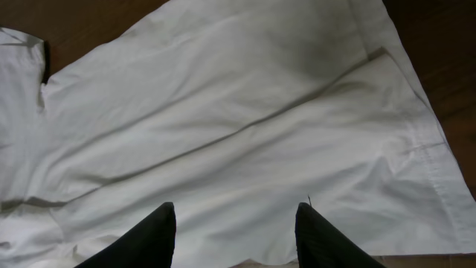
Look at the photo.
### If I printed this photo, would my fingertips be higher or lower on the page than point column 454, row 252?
higher

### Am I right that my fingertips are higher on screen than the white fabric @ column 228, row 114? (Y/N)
N

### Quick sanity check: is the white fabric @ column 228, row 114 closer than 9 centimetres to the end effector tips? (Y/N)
N

